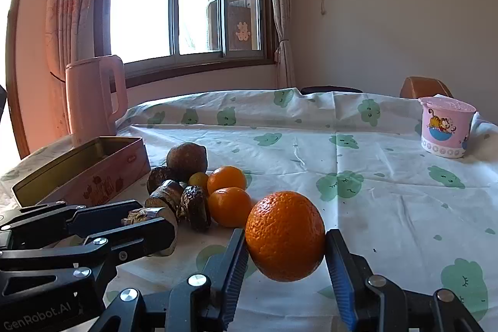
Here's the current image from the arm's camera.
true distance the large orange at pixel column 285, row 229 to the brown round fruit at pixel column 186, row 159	17.8 centimetres.
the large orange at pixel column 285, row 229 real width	3.7 centimetres.
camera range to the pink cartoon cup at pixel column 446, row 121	29.1 centimetres.
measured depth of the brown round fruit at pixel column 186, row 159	23.8 centimetres.
